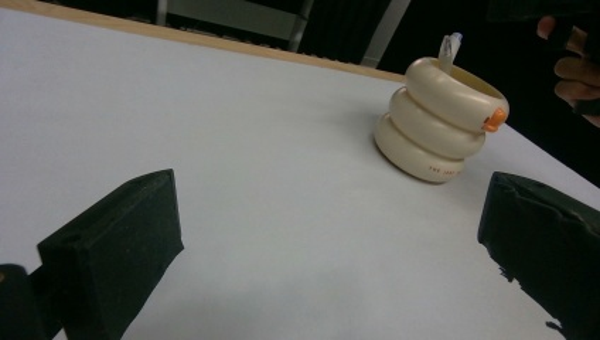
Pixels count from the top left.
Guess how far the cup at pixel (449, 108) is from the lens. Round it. Looks like 27 cm.
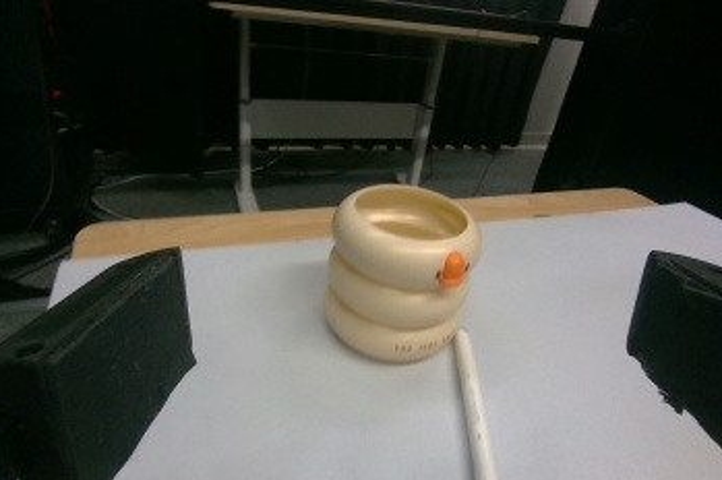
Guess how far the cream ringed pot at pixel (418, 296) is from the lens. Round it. Looks like 29 cm.
